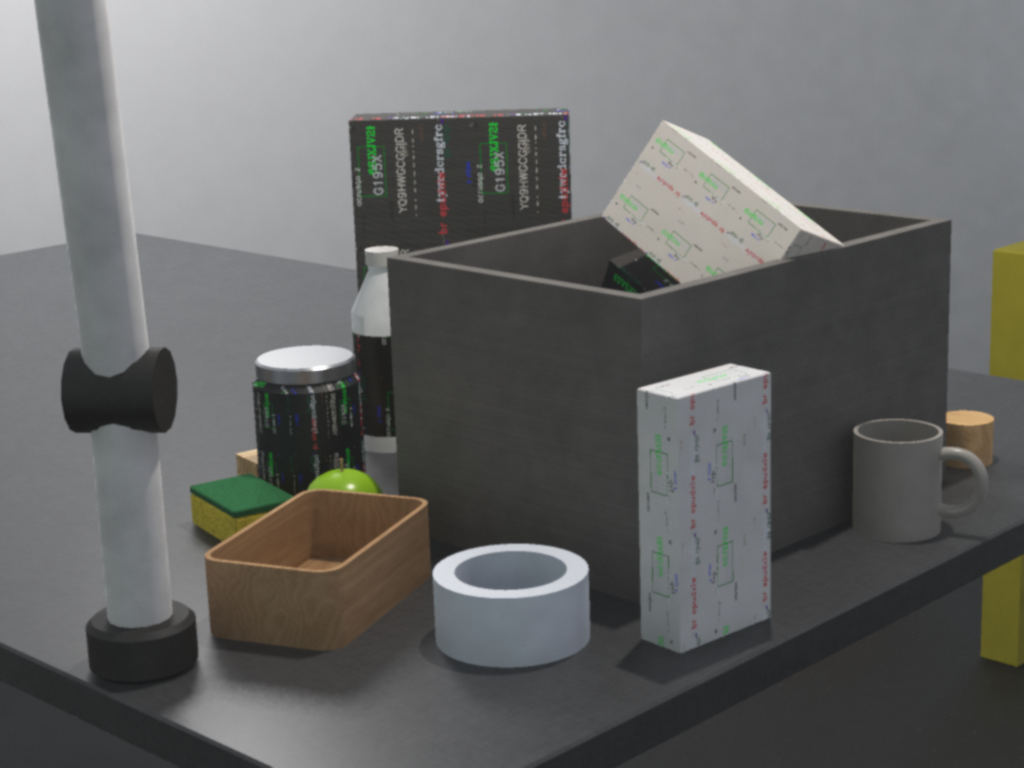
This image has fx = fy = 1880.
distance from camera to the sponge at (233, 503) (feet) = 4.8
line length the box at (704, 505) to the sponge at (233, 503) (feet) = 1.4
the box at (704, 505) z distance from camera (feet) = 4.0
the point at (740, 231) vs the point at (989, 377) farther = point at (989, 377)
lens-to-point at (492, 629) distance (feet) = 4.0
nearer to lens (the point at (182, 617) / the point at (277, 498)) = point at (182, 617)
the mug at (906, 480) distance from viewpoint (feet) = 4.7
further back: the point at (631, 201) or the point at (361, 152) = point at (361, 152)
